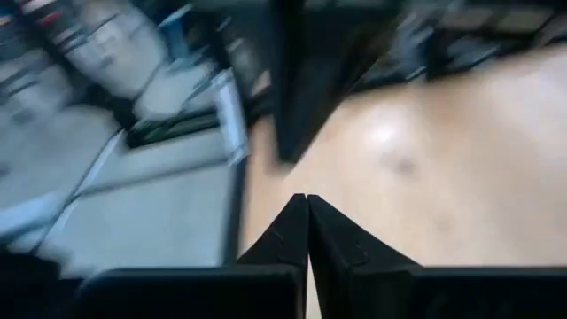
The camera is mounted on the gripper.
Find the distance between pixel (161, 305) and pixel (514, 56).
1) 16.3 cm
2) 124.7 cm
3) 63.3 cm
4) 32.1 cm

3) 63.3 cm

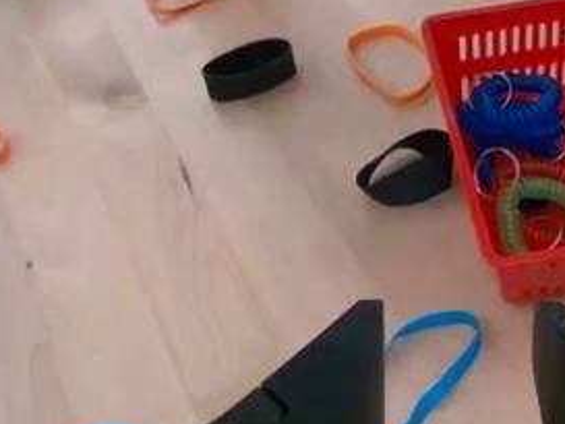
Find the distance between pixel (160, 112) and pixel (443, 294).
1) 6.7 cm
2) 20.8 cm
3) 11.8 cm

2) 20.8 cm

